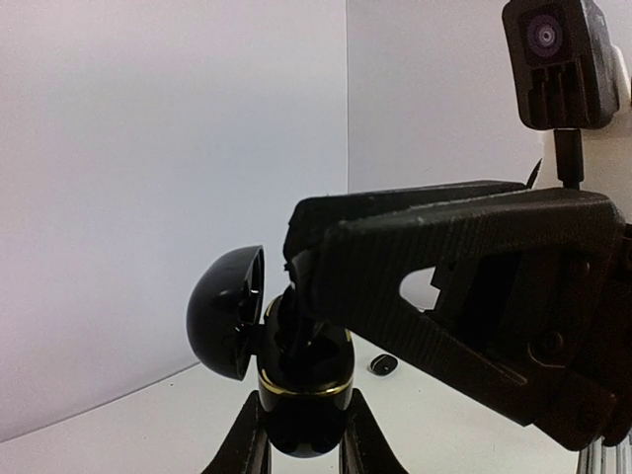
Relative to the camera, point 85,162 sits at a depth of 436 mm.
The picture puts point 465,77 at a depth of 703 mm.
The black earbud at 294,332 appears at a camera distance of 73 mm.
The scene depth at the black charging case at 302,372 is 72 mm.
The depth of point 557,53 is 79 mm.
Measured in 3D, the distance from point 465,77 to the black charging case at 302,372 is 847 mm.
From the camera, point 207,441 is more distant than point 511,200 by 376 mm.
